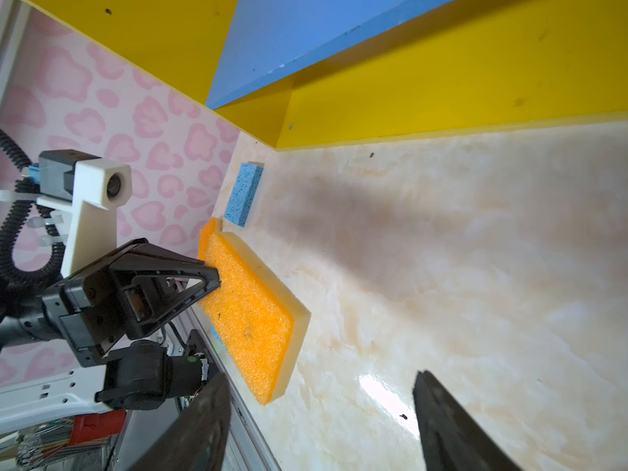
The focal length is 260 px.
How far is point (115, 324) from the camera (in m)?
0.212
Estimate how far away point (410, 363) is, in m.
0.242
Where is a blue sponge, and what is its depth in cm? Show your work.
Location: (245, 185)
Edges: (233, 223), (253, 164)
Apparent size = sqrt((253 - 233)^2 + (223 - 164)^2) = 62 px
Physical size ≈ 11.8 cm
Depth = focal length * physical size / apparent size = 260 * 11.8 / 62 = 49.5 cm
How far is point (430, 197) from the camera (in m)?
0.265
